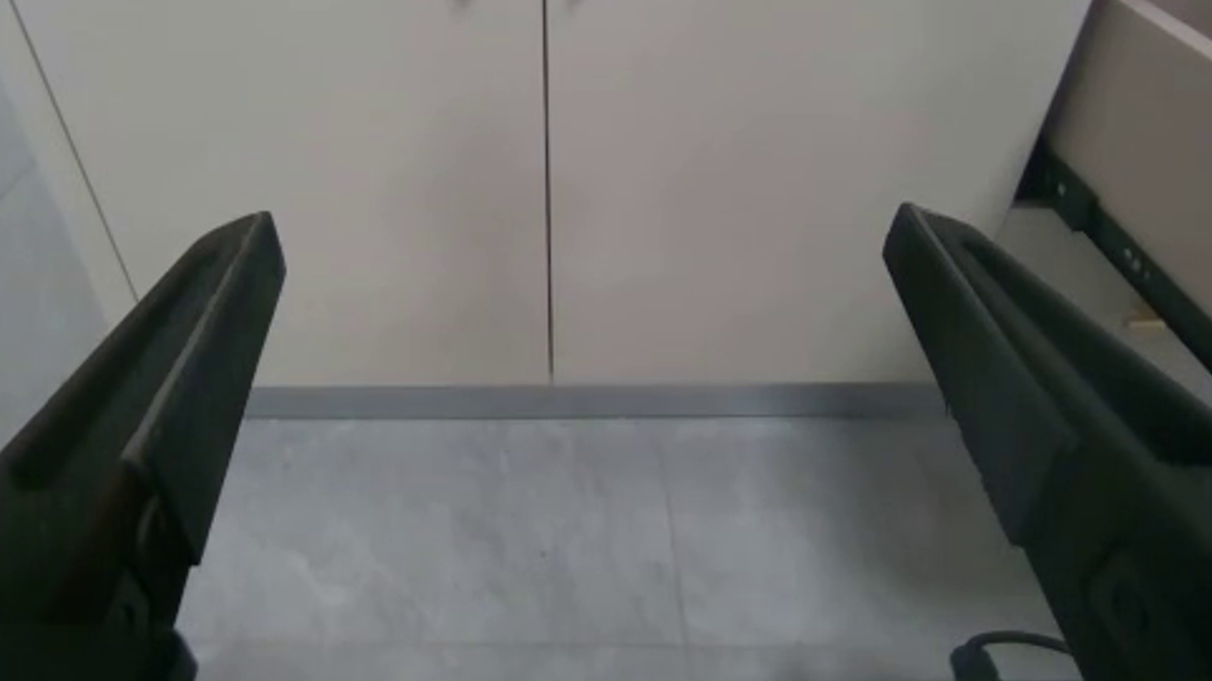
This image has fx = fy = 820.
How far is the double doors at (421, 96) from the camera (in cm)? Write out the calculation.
True span ~ 77.0 cm
Endpoints: (56, 96), (1049, 96)
Apparent span = 1049 - 56 = 993 px
Distance = focal length * true span / apparent span = 820 * 77.0 / 993 = 63.6 cm
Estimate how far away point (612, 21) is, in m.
0.586
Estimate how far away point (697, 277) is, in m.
0.737
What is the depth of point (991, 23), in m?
0.578
